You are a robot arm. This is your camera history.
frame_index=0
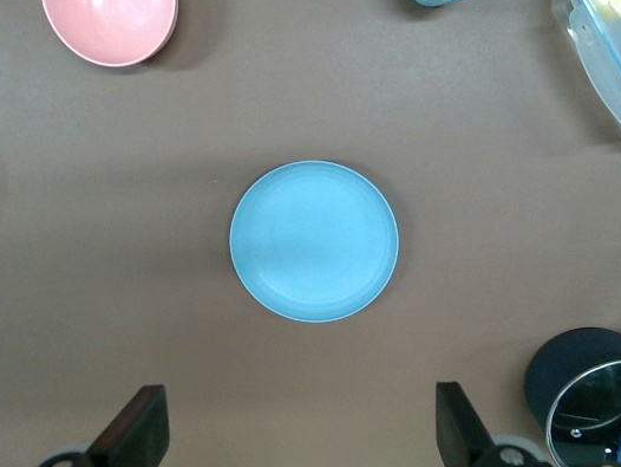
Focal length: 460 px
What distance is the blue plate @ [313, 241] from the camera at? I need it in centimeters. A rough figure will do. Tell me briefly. Somewhere near 57 cm.
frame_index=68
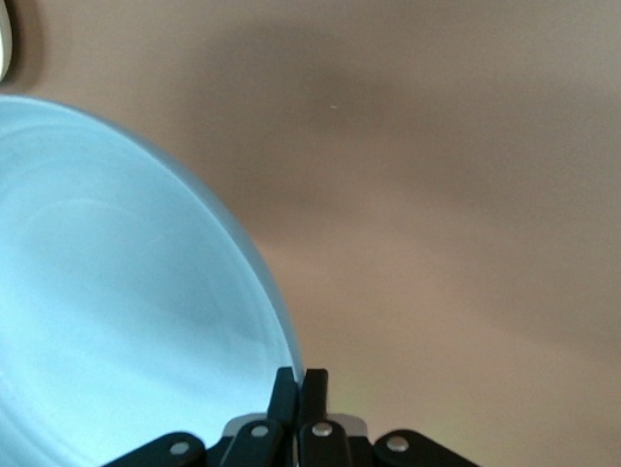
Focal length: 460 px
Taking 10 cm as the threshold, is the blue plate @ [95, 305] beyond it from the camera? yes
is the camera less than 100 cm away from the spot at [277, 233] yes
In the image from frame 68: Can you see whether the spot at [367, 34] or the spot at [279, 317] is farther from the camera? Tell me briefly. It would be the spot at [367, 34].
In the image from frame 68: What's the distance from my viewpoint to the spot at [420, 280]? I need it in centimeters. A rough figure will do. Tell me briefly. 42 cm or so.
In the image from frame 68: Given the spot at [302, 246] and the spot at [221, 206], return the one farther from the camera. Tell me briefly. That would be the spot at [302, 246].
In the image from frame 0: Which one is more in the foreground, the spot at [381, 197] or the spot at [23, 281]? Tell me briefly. The spot at [381, 197], I think.
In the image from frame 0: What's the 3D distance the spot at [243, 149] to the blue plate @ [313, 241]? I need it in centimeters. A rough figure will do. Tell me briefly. It's about 14 cm.
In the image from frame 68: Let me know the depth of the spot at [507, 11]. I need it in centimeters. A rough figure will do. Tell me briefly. Depth: 27 cm.
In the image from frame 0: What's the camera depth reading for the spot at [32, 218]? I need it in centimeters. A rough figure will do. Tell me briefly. Depth: 59 cm.
